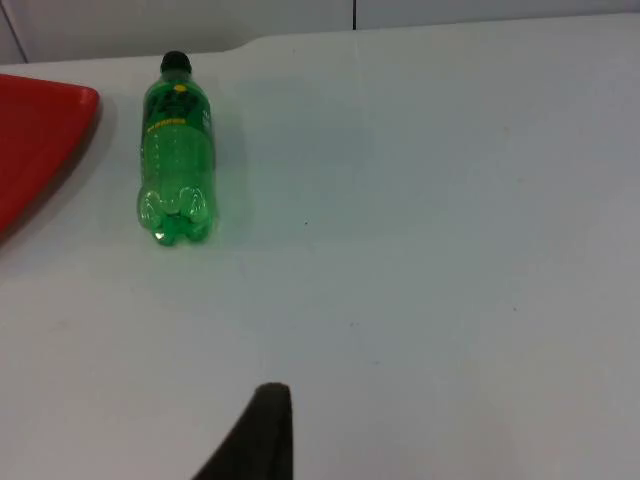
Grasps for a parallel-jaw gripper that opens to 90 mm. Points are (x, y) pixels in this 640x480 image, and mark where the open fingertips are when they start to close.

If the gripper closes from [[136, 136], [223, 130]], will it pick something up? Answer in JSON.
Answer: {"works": true}

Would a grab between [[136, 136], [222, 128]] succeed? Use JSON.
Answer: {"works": true}

